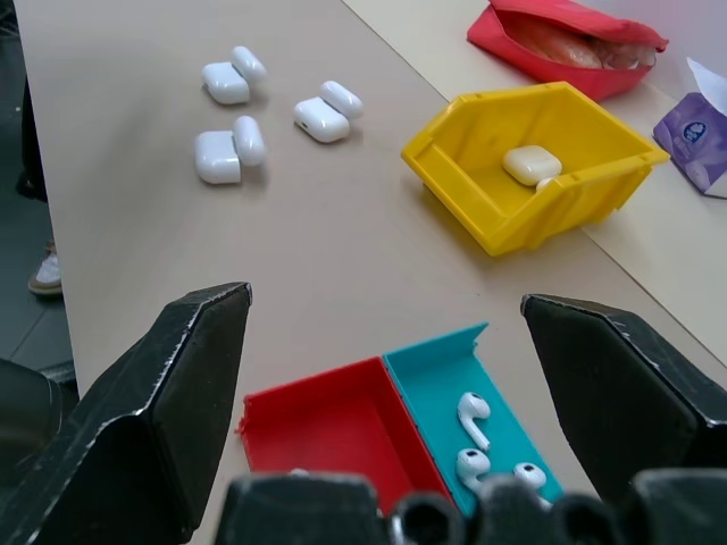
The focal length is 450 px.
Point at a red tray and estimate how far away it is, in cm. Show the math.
Pixel: (342, 419)
Edges: (269, 471), (415, 425)
Apparent size = sqrt((415 - 269)^2 + (471 - 425)^2) = 153 px
Real size ≈ 7.1 cm
Distance = focal length * real size / apparent size = 450 * 7.1 / 153 = 20.9 cm
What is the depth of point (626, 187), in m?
0.352
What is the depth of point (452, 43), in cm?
61.6
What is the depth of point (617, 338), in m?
0.070
